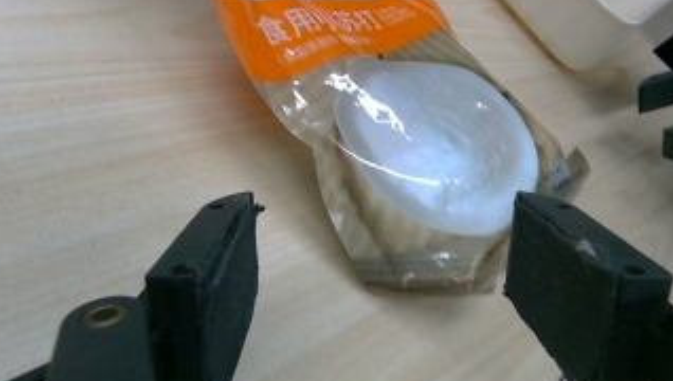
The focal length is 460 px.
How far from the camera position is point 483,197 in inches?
6.76

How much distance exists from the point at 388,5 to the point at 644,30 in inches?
8.69

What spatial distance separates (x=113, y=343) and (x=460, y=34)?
0.962ft

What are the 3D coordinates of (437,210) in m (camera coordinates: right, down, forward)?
(0.036, 0.007, 0.164)

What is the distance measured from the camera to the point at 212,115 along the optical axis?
0.17 meters

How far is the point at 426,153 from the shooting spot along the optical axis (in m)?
0.17

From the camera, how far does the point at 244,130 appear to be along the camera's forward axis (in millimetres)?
174

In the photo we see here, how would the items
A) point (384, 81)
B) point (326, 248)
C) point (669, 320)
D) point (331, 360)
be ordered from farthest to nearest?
1. point (384, 81)
2. point (326, 248)
3. point (331, 360)
4. point (669, 320)

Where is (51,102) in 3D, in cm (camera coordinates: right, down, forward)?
(-8.9, -2.8, 14.6)

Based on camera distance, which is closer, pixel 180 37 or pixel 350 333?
pixel 350 333

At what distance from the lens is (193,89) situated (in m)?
0.17

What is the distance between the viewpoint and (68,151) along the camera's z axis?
139mm

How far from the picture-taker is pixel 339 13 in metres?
0.21

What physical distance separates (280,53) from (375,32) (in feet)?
0.19

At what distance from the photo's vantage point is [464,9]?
328mm

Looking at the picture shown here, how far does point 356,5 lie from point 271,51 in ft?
0.22

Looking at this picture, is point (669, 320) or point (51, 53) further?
point (51, 53)

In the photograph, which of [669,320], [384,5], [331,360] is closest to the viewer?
[669,320]

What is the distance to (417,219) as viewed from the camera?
0.16 metres

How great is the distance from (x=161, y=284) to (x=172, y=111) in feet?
0.36

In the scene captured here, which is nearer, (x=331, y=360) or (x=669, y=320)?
(x=669, y=320)

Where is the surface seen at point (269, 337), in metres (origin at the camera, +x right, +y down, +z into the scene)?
(-0.019, 0.042, 0.133)

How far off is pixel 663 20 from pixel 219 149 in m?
0.34
